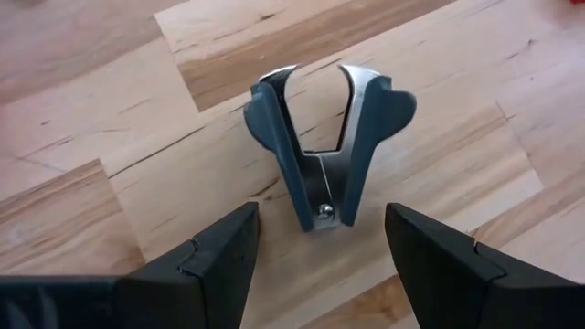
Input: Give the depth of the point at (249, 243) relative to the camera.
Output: The camera is 90 millimetres from the point at (249, 243).
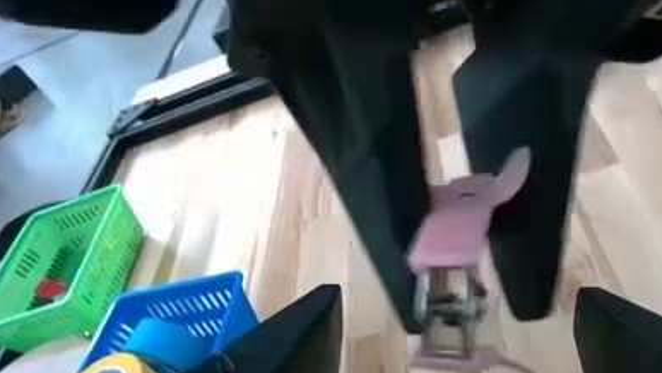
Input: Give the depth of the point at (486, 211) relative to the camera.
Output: The camera is 119 millimetres from the point at (486, 211).
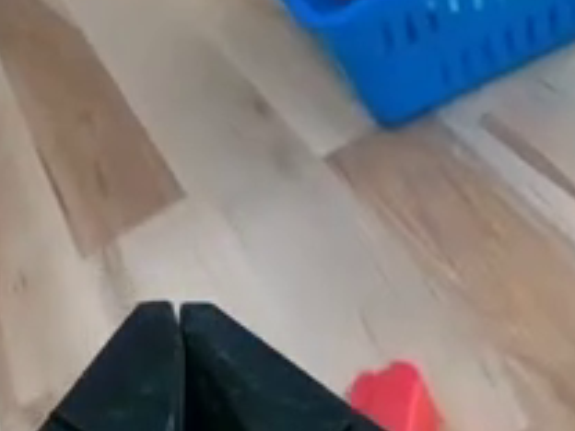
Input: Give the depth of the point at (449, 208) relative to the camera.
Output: The camera is 275 millimetres from the point at (449, 208).
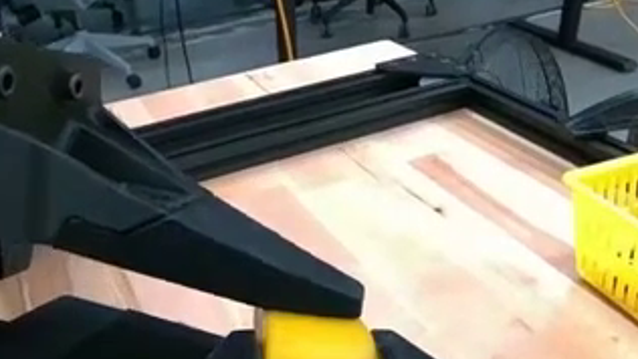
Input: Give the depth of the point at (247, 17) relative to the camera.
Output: The camera is 3380 millimetres from the point at (247, 17).
